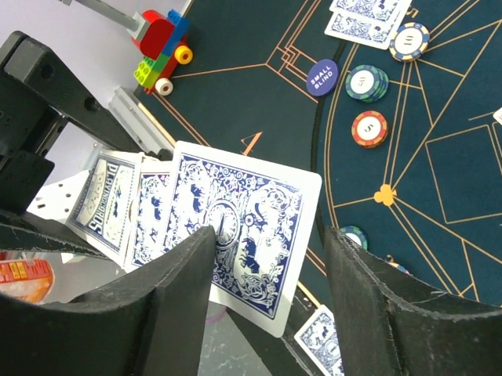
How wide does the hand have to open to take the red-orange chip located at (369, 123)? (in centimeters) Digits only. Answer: 4.1
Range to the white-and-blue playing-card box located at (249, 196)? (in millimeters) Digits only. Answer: 140
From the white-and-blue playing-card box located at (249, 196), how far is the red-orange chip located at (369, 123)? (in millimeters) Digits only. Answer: 284
